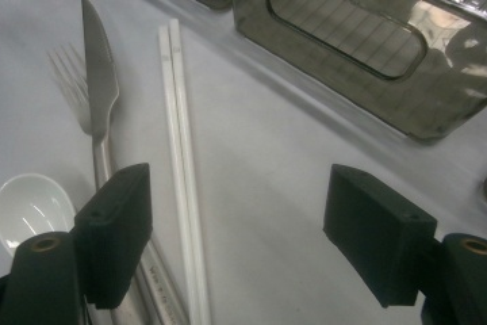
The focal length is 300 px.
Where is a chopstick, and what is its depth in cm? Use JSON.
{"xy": [169, 37], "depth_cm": 21.8}
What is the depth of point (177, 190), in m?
0.172
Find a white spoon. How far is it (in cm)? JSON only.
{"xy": [34, 210], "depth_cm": 16.2}
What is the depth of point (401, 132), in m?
0.168
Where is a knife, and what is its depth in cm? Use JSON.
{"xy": [102, 71], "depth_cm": 19.2}
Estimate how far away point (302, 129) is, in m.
0.177
